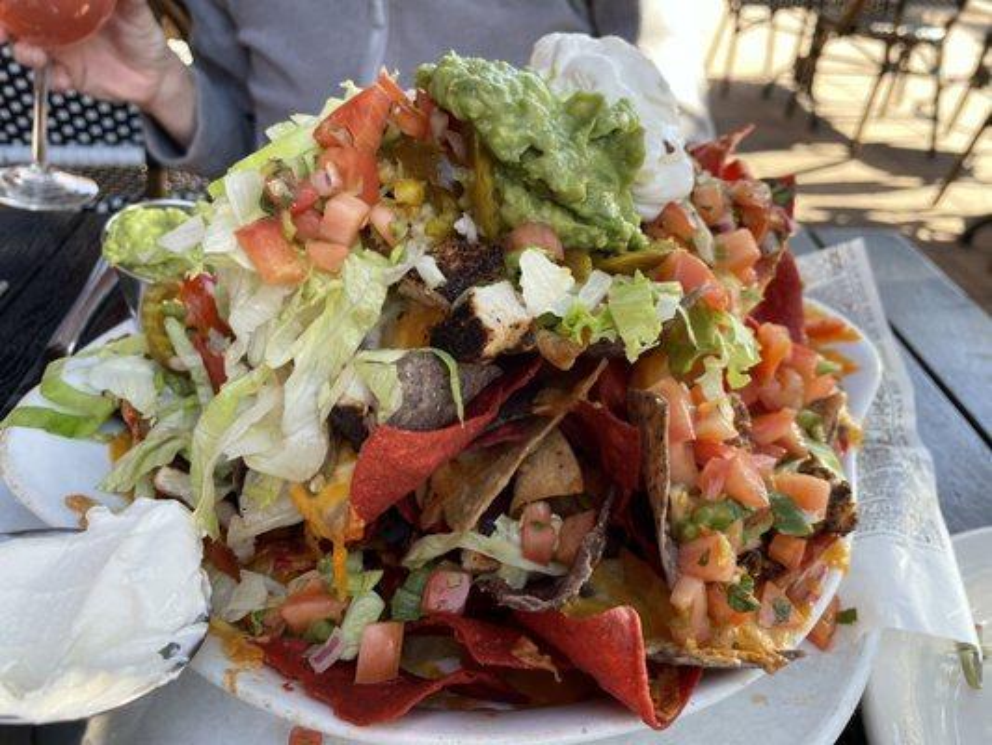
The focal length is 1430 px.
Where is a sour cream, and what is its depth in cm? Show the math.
Location: (643, 95)
Edges: (570, 34), (689, 192)
Span in the image = sqrt((689 - 570)^2 + (192 - 34)^2) = 198 px
True span ≈ 6.9 cm
Distance from the camera = focal length * true span / span in the image = 1430 * 6.9 / 198 = 49.8 cm
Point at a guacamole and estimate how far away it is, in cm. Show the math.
Location: (548, 149)
Edges: (440, 60), (644, 239)
Span in the image = sqrt((644 - 440)^2 + (239 - 60)^2) = 271 px
True span ≈ 8.4 cm
Distance from the camera = focal length * true span / span in the image = 1430 * 8.4 / 271 = 44.3 cm
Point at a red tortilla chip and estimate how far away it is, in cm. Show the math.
Location: (371, 695)
Edges: (267, 663), (510, 693)
Span in the image = sqrt((510 - 267)^2 + (693 - 663)^2) = 245 px
True span ≈ 7.1 cm
Distance from the camera = focal length * true span / span in the image = 1430 * 7.1 / 245 = 41.4 cm
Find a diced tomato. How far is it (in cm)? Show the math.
Location: (693, 278)
Edges: (665, 259), (728, 302)
Span in the image = sqrt((728 - 665)^2 + (302 - 259)^2) = 76 px
True span ≈ 2.5 cm
Distance from the camera = focal length * true span / span in the image = 1430 * 2.5 / 76 = 47.0 cm
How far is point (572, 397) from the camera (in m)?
0.43
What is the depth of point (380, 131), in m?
0.45
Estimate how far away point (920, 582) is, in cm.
47.9
